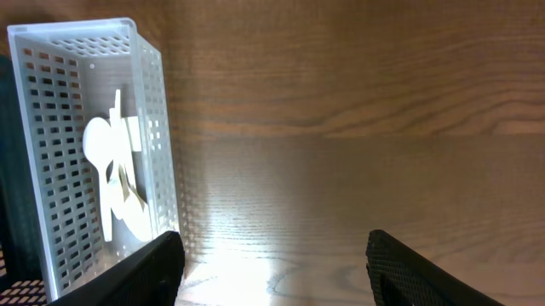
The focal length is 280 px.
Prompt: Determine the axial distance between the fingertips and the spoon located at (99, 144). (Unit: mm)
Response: 253 mm.

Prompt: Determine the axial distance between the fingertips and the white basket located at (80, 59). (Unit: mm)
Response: 288 mm.

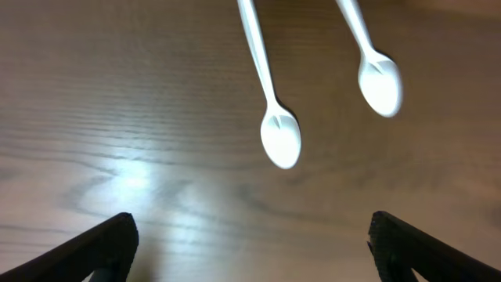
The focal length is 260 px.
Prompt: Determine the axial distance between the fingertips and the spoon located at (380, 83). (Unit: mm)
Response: 169 mm.

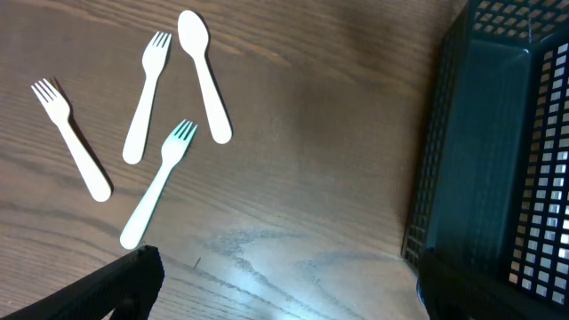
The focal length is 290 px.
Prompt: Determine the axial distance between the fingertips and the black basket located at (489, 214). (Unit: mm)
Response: 180 mm.

